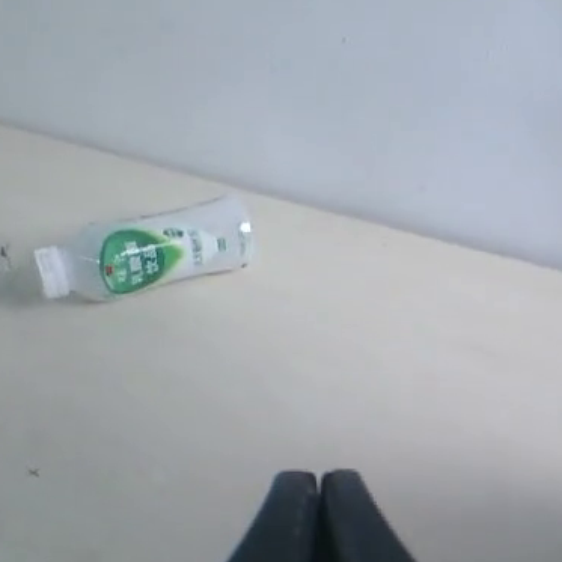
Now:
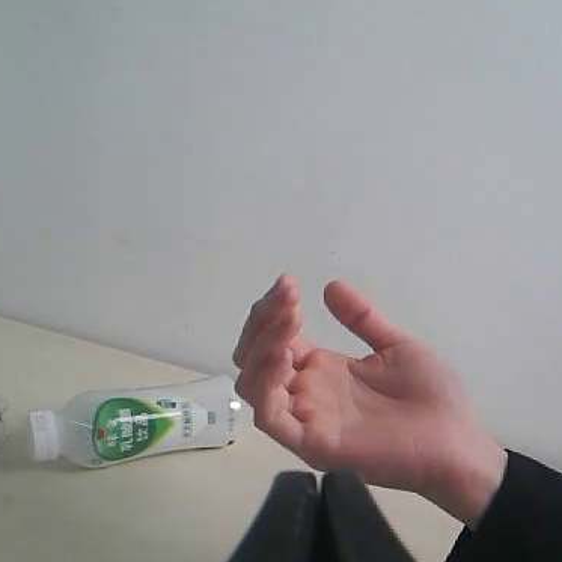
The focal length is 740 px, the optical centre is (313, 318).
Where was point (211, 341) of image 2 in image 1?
[216, 148]
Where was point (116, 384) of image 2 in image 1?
[121, 202]
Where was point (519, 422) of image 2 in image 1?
[544, 228]
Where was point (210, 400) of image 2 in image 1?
[218, 225]
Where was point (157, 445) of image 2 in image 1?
[169, 275]
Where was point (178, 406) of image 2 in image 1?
[185, 234]
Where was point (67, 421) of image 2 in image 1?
[73, 256]
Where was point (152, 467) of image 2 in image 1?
[167, 294]
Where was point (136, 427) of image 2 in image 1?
[144, 260]
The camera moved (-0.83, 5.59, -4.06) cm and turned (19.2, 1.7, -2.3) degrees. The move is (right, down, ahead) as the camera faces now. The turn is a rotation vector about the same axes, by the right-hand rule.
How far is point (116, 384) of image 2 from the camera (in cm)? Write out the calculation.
Match in image 1: (121, 202)
Lens distortion: small
Without the rotation = (121, 202) rotated by (-19.2, -1.7, 2.3) degrees = (97, 444)
Shift in y = 444 − 384 = 60 px
Pixels from centre = 444 − 318 = 126 px
Depth = (focal length × move down − pixels from centre × move ahead) / shift = (740 × 5.59 − 126 × (-4.06)) / 60 = (4136.6 − (-511.56)) / 60 = 4648.16 / 60 = 77.5 cm
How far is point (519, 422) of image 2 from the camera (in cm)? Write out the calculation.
Match in image 1: (544, 228)
Lens distortion: small
Without the rotation = (544, 228) rotated by (-19.2, -1.7, 2.3) degrees = (522, 488)
Shift in y = 488 − 422 = 66 px
Pixels from centre = 488 − 318 = 170 px
Depth = (focal length × move down − pixels from centre × move ahead) / shift = (740 × 5.59 − 170 × (-4.06)) / 66 = (4136.6 − (-690.2)) / 66 = 4826.8 / 66 = 73.1 cm
